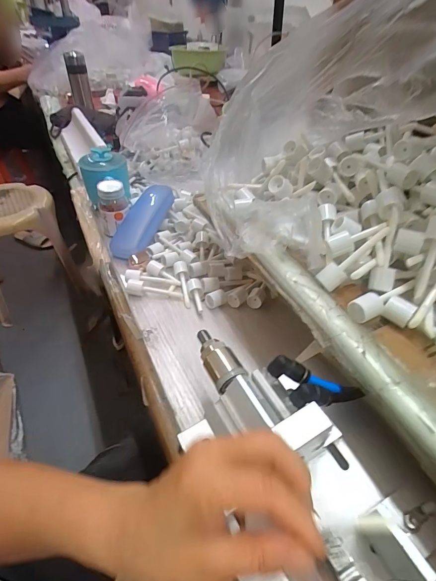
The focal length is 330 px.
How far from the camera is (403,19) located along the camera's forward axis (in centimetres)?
24.9

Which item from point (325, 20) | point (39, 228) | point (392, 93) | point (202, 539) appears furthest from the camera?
point (39, 228)

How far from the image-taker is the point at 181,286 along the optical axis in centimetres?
46.5

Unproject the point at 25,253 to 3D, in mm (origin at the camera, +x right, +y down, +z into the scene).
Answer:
(-1066, -208, 1814)

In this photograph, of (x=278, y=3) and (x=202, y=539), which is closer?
(x=202, y=539)

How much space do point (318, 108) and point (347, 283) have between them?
0.22 m

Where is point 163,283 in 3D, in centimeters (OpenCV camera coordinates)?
(-7.8, -1.0, 46.3)

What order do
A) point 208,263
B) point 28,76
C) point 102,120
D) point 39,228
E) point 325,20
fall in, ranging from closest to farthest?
1. point 325,20
2. point 208,263
3. point 102,120
4. point 39,228
5. point 28,76

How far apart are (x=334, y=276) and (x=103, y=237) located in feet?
1.33

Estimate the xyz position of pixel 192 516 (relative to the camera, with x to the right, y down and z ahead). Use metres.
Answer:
(-0.012, 0.109, 0.158)

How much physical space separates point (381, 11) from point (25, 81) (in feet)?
6.31

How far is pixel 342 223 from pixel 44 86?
5.832ft

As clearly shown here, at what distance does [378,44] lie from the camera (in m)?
0.27

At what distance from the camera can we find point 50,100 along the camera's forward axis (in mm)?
1419

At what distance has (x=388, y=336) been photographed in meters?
0.27

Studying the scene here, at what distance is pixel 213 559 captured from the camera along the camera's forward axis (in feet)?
0.51

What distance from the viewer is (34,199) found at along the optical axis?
128.5cm

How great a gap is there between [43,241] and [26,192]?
476 mm

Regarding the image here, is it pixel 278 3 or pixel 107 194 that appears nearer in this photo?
pixel 107 194

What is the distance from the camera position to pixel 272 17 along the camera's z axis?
4.087 feet

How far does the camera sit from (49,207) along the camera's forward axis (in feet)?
4.24

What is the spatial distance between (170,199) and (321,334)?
15.32 inches

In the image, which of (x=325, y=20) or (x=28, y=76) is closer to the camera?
(x=325, y=20)
